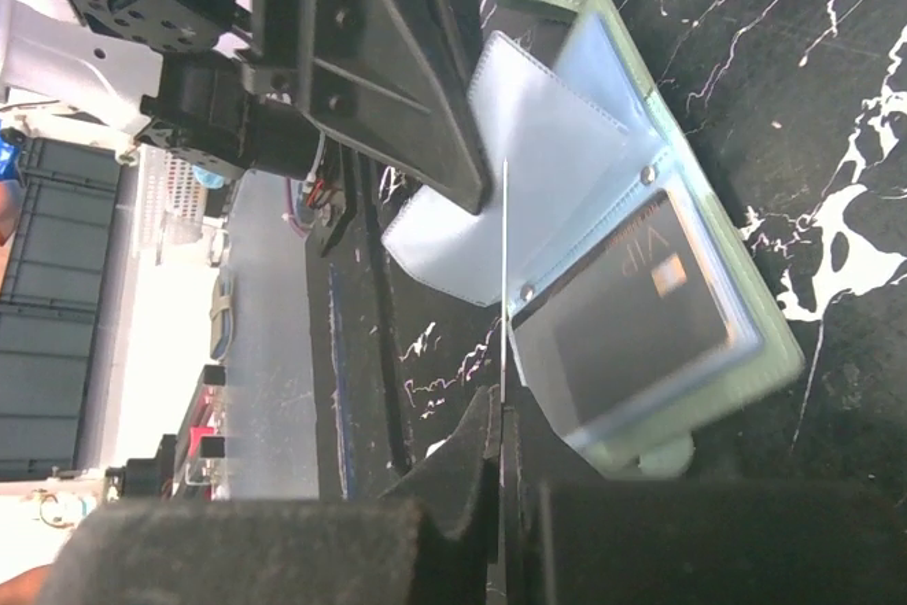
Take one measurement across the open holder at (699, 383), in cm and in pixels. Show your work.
Physical size ≈ 13.6 cm
Edge pixels: (474, 77), (683, 462)
Size in pixels = √((683 - 474)² + (462 - 77)²) = 438 px
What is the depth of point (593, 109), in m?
0.186
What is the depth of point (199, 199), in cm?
102.3
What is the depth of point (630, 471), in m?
0.195
